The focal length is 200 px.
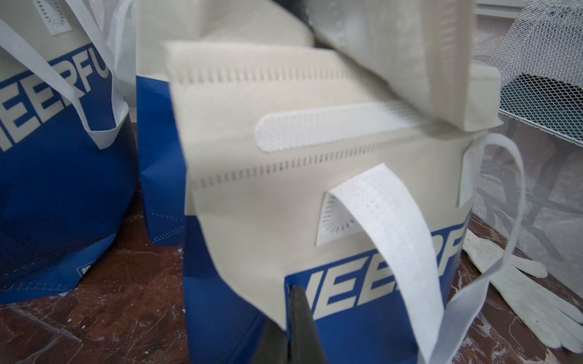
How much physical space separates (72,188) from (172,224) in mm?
91

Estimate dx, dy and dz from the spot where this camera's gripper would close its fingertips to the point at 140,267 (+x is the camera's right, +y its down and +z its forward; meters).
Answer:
(-0.180, 0.046, 0.149)

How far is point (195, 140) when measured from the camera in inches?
1.99

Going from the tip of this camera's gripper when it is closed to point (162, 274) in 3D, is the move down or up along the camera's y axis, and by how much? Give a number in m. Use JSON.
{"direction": "down", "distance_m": 0.054}

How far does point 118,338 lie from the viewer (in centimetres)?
19.5

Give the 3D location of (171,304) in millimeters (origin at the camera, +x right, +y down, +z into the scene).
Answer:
(-130, 127, 223)

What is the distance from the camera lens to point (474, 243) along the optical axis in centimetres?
39.9

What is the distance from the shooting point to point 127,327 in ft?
0.661

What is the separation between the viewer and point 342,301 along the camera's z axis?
0.102 m

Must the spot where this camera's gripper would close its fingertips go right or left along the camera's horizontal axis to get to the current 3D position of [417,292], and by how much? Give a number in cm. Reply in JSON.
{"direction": "right", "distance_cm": 4.8}

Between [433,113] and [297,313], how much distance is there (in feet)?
0.274

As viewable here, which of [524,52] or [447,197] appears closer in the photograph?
[447,197]

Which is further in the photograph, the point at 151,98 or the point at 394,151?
the point at 151,98

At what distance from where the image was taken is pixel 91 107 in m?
0.200

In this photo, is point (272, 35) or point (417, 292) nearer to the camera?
point (272, 35)

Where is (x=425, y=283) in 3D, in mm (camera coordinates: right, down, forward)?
(52, 37, 79)

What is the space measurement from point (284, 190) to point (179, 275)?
0.811 feet

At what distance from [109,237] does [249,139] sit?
0.261 metres

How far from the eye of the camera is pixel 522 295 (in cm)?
33.5

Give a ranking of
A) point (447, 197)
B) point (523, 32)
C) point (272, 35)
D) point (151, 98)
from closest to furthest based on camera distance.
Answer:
point (272, 35) → point (447, 197) → point (151, 98) → point (523, 32)

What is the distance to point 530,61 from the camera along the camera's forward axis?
0.437 m

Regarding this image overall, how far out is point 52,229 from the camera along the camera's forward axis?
169 mm

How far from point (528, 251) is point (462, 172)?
635mm

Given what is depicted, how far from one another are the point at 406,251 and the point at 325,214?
3.1 cm

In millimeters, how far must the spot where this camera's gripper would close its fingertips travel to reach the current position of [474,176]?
115

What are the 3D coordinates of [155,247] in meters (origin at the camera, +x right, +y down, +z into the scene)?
(-0.176, 0.081, 0.265)

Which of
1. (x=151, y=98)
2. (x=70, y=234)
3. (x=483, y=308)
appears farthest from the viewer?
(x=483, y=308)
